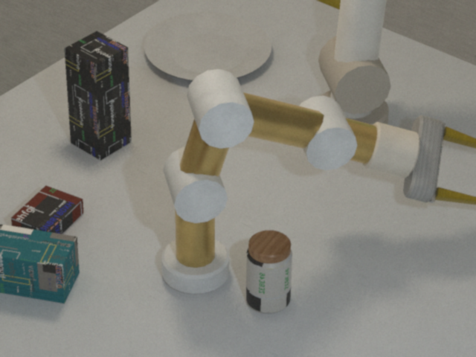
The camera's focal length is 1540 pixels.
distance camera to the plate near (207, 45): 9 feet
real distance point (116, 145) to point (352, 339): 2 feet
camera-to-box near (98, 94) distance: 8 feet
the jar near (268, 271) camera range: 7 feet
